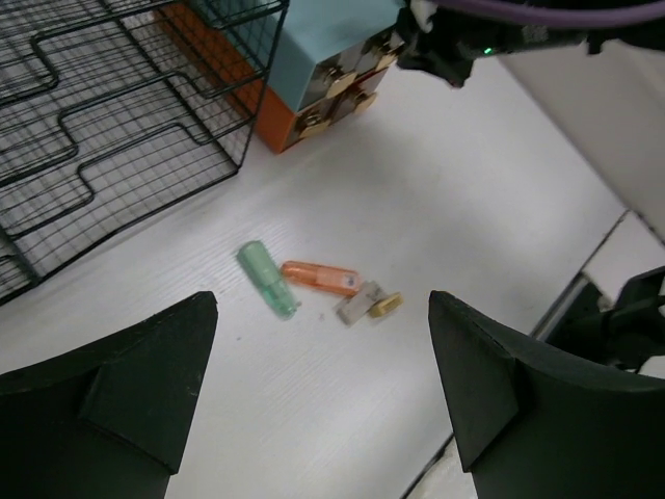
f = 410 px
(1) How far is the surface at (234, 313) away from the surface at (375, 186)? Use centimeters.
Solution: 24 centimeters
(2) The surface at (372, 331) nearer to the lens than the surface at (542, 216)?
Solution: Yes
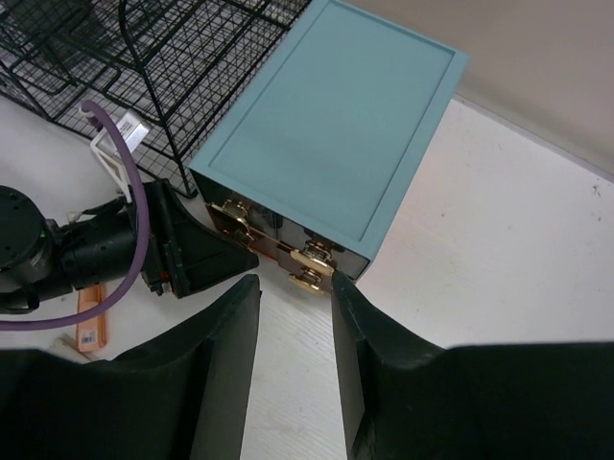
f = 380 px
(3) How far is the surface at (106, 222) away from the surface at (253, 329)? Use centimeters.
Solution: 22 centimeters
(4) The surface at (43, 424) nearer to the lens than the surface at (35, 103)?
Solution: Yes
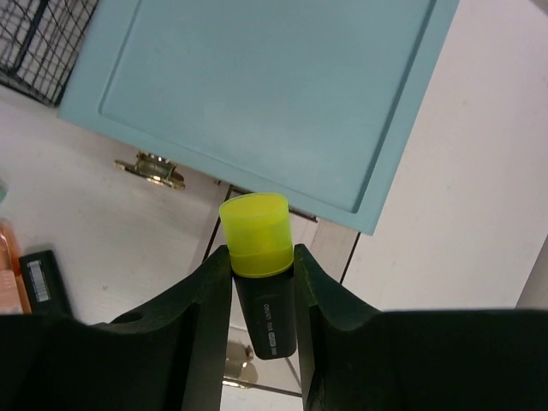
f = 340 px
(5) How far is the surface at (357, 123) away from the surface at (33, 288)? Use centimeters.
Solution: 27 centimeters
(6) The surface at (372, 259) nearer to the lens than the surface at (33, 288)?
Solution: No
